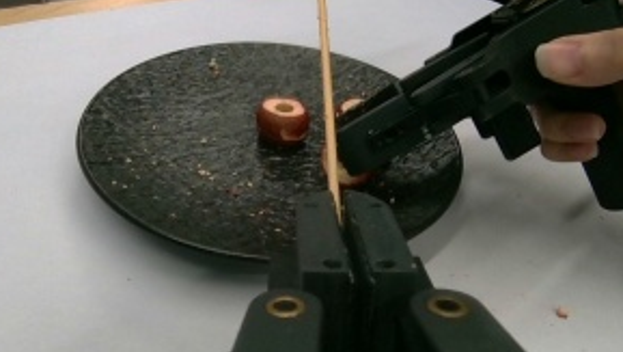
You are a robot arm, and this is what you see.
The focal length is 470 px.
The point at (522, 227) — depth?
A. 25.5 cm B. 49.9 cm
A.
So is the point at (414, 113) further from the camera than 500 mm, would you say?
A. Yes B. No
B.
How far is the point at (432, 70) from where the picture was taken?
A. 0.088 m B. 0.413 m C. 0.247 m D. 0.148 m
C.
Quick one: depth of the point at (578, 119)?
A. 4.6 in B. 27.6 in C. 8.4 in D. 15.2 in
C.
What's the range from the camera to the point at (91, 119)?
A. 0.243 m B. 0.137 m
A.
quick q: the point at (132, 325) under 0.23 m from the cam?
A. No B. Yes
B.
